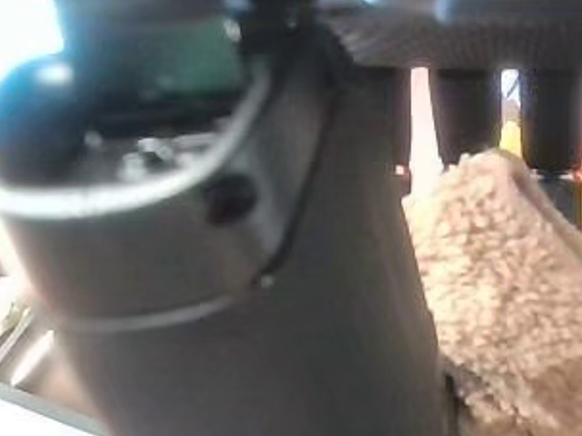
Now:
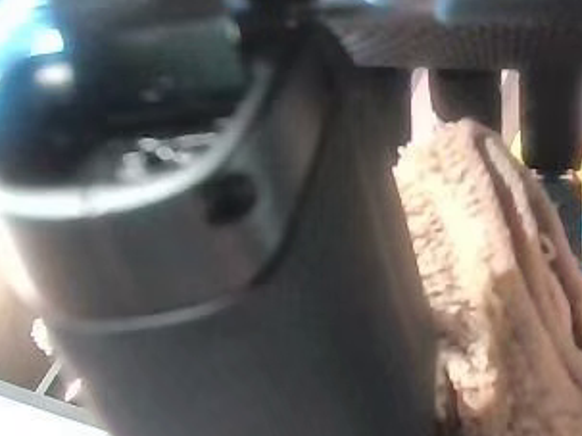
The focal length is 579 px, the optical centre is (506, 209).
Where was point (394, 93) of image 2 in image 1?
on the gripper
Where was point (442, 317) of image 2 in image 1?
hidden
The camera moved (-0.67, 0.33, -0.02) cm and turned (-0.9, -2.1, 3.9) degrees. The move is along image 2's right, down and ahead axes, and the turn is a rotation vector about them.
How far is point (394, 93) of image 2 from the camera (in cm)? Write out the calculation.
In image 1: it moves with the camera, so can't triangulate
Depth ≈ 10.5 cm
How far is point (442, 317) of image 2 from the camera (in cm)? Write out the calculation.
In image 1: hidden, so can't triangulate
Depth ≈ 9.1 cm
